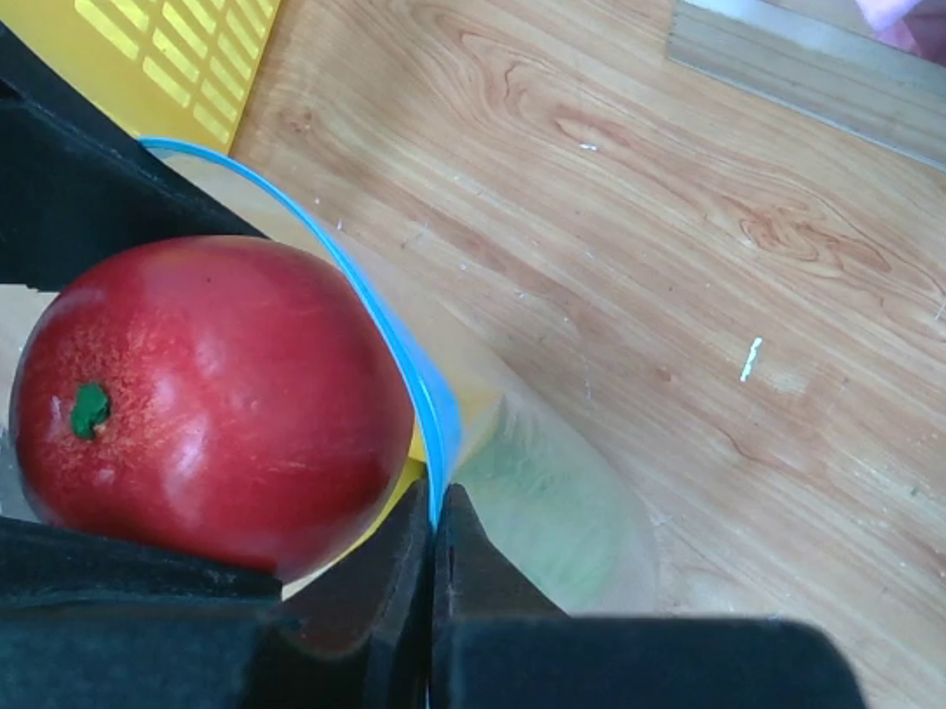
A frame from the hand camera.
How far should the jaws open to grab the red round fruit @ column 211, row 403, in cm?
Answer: About 7.6 centimeters
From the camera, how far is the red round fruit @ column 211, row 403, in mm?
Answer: About 116 millimeters
